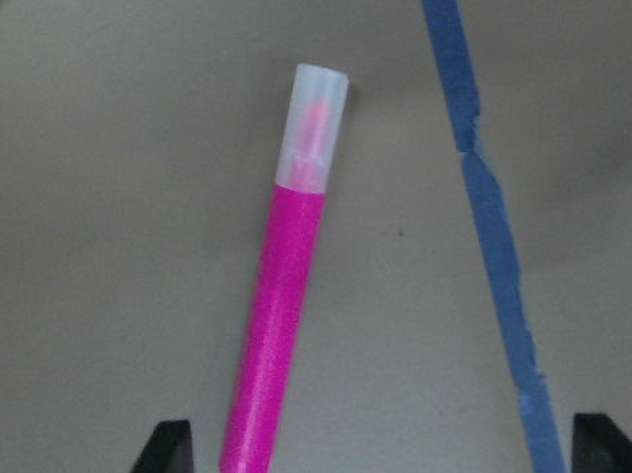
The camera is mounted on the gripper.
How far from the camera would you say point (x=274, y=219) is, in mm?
181 millimeters
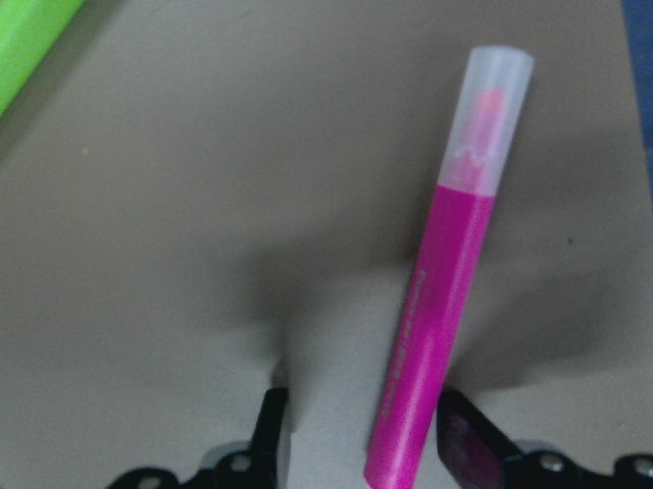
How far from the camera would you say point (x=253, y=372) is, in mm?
149 millimeters
